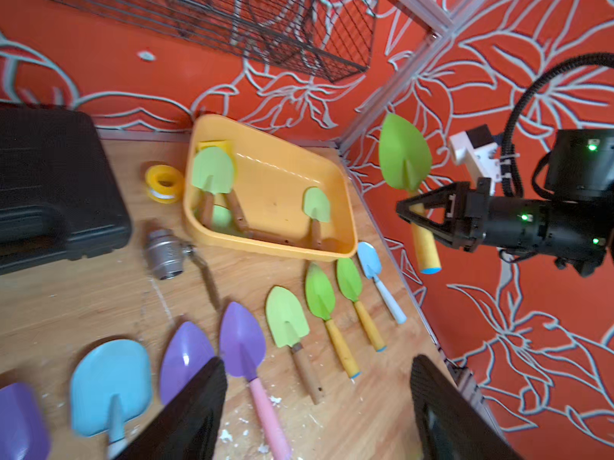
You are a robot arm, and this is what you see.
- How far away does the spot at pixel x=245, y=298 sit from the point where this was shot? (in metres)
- roughly 0.456 metres
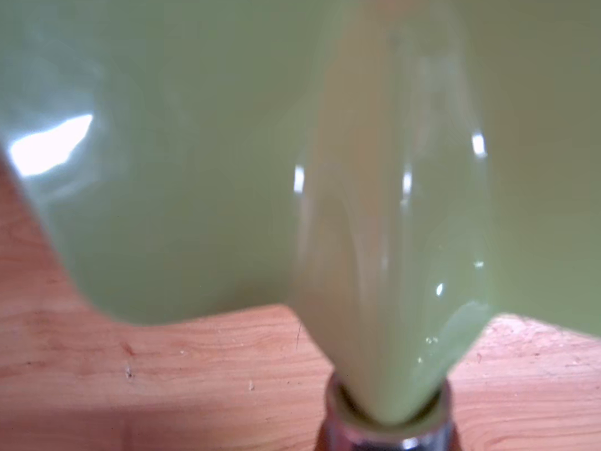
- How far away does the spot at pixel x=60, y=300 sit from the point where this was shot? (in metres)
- roughly 0.274 metres
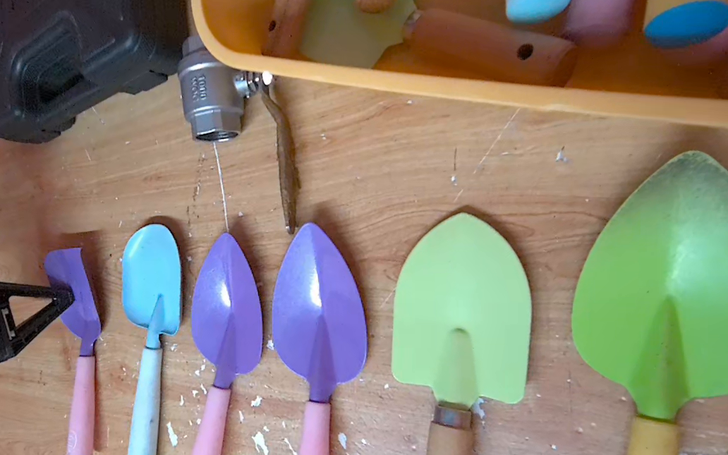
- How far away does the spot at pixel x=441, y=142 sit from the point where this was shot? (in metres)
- roughly 0.303 metres
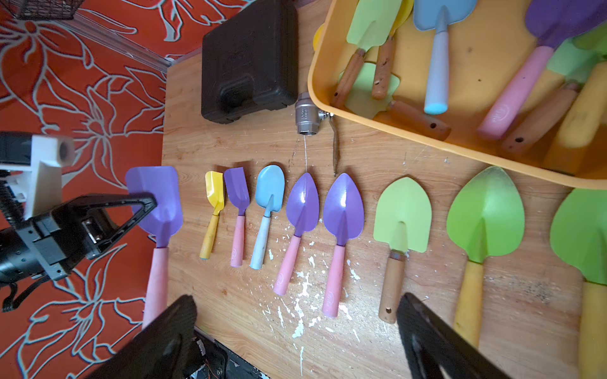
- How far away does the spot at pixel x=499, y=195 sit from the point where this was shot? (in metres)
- roughly 0.251 metres
